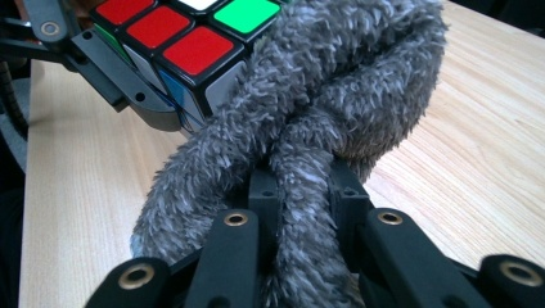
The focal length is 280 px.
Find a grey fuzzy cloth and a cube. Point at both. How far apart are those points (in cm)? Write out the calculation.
Grey fuzzy cloth: at (328, 99), depth: about 8.6 cm
Cube: at (199, 63), depth: about 10.0 cm
Offset across the image: about 4.6 cm
Depth offset = 10.0 - 8.6 = 1.4 cm
Straight-line distance = sqrt(offset across the image^2 + depth offset^2) = sqrt(4.6^2 + 1.4^2) = 4.8 cm
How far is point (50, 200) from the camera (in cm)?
21.3
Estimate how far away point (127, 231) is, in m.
0.198
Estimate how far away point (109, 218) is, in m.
0.204
